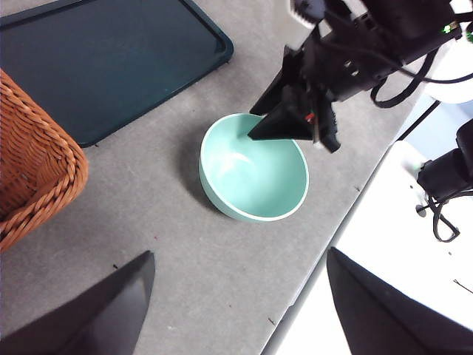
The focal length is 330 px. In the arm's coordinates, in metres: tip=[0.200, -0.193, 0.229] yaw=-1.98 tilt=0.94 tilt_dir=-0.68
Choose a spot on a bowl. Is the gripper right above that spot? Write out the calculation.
Bowl: pixel (252, 169)
Where the gripper would land: (163, 327)
Error right in the picture ≈ 0.085 m
Error up in the picture ≈ 0.172 m
Picture right, in the arm's axes = (cos(yaw), sin(yaw)) = (cos(-1.98), sin(-1.98)) = (-0.398, -0.917)
Picture up, in the arm's axes = (-sin(yaw), cos(yaw)) = (0.917, -0.398)
Move = error right × picture right + error up × picture up = 0.085 × (-0.398, -0.917) + 0.172 × (0.917, -0.398) = (0.124, -0.146) m
New position = tip + move = (0.200, -0.193) + (0.124, -0.146) = (0.324, -0.339) m
Distance to move = √(0.124² + (-0.146)²) = 0.192 m
Lined up (within 0.02 m)? 0.192 ≥ 0.02, so no
